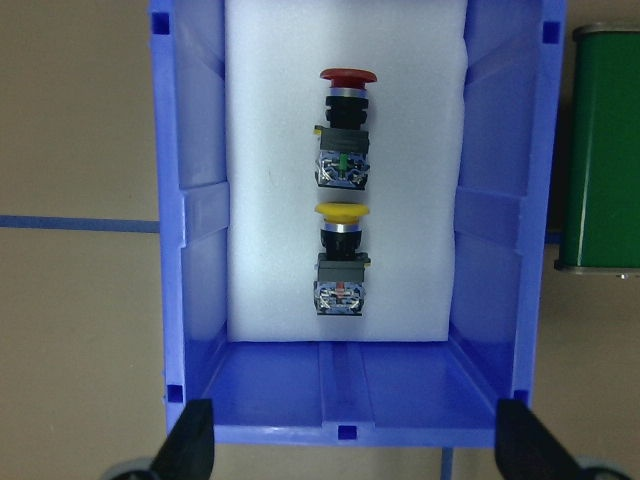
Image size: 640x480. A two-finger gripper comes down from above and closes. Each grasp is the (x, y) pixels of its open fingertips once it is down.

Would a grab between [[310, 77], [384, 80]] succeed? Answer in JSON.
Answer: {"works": true}

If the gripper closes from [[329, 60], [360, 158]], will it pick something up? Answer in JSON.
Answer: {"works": false, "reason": "finger_hits_object"}

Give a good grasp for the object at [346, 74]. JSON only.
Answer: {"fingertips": [[298, 130], [382, 135]]}

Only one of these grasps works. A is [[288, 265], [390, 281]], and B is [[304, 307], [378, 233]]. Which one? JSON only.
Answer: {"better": "A", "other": "blocked"}

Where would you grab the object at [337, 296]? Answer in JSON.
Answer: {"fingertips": [[303, 256], [383, 256]]}

